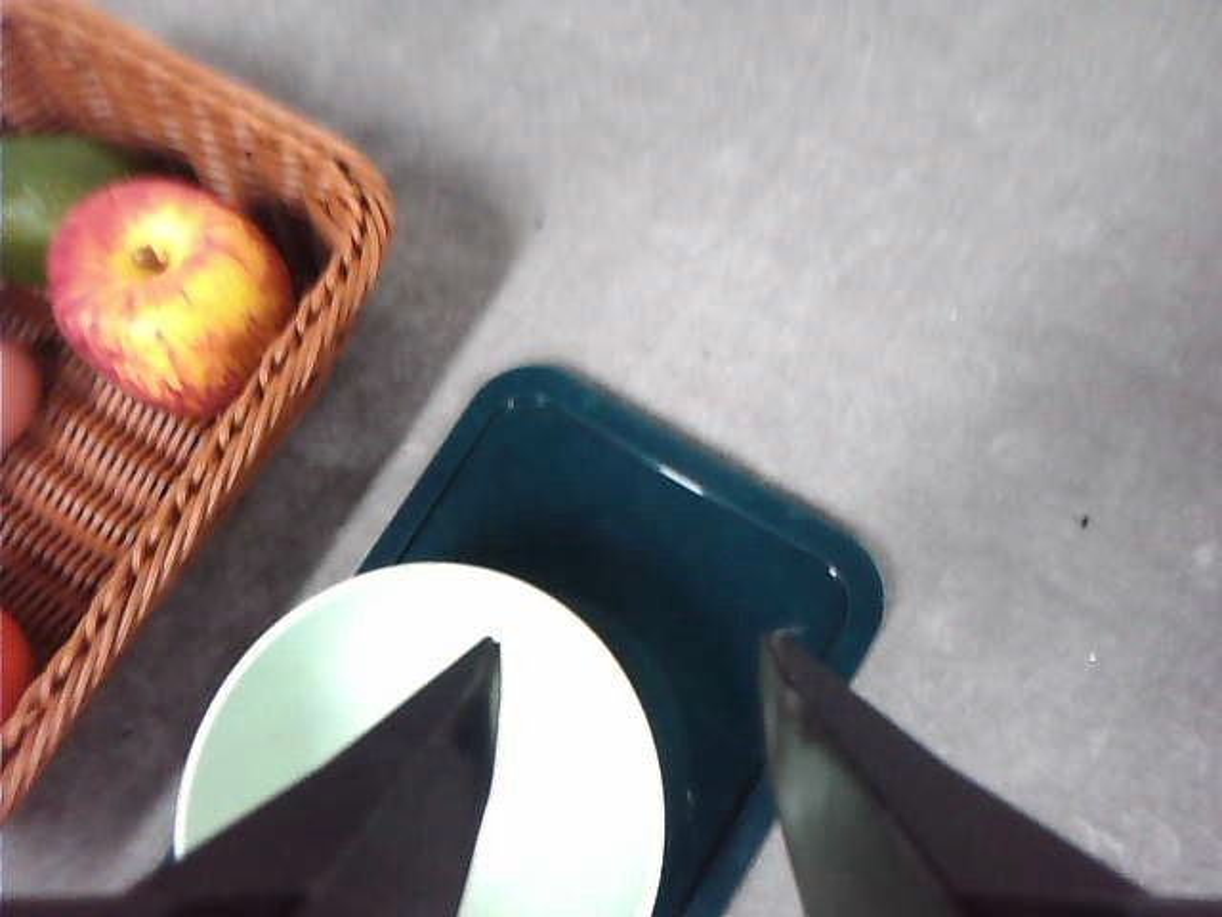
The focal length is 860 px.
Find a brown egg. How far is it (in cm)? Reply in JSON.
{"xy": [20, 371], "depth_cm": 31.1}
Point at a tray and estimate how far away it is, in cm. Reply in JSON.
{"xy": [558, 488], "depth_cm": 30.4}
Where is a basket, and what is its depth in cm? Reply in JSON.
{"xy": [117, 488], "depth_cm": 31.7}
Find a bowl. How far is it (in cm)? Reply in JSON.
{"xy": [569, 841], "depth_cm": 26.6}
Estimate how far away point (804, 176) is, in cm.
32.4
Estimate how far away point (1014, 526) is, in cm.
28.8
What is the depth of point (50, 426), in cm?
32.6
